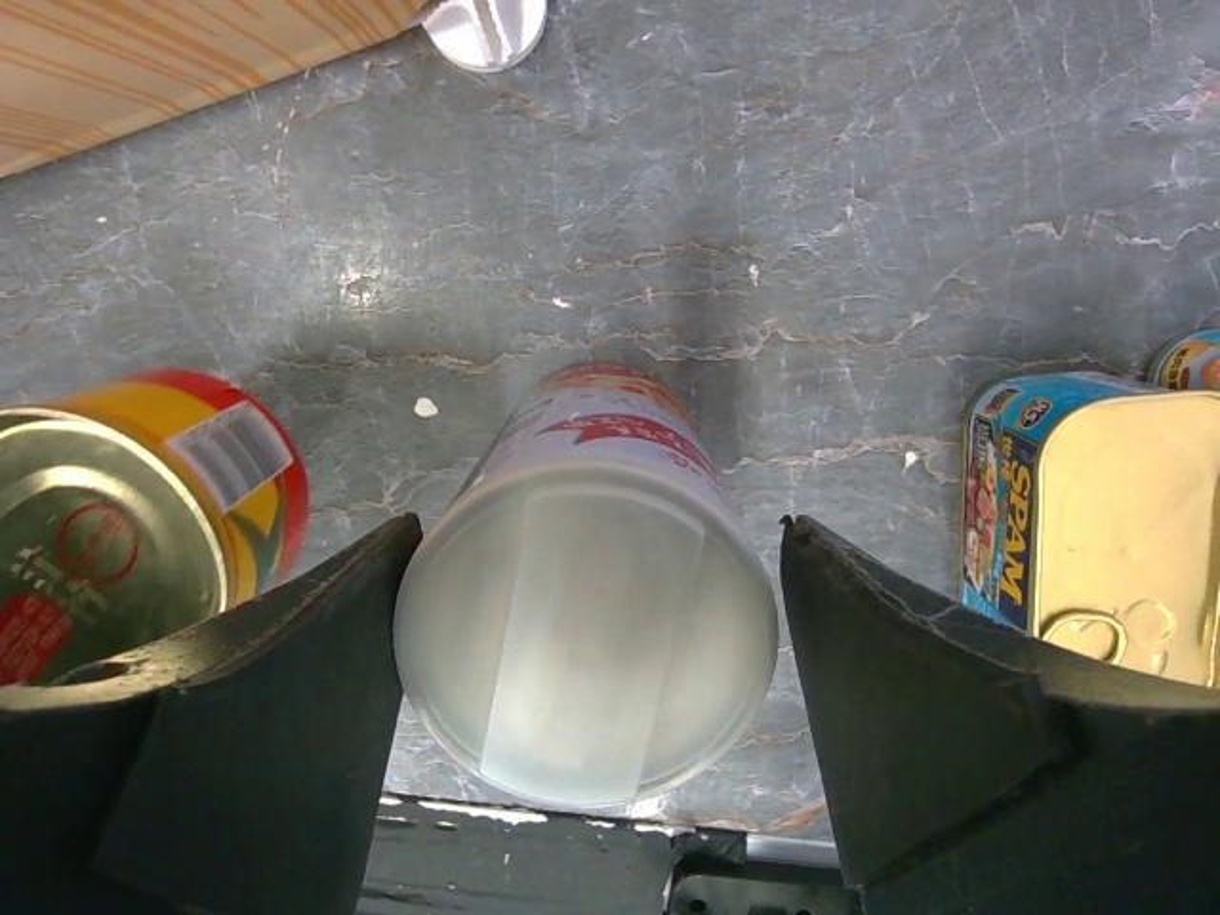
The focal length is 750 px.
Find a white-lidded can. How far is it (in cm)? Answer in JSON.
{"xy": [586, 639], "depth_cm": 12.7}
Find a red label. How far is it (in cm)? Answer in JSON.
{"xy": [35, 628], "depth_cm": 14.8}
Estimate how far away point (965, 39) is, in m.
0.21
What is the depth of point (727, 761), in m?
0.27
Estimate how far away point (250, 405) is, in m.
0.17
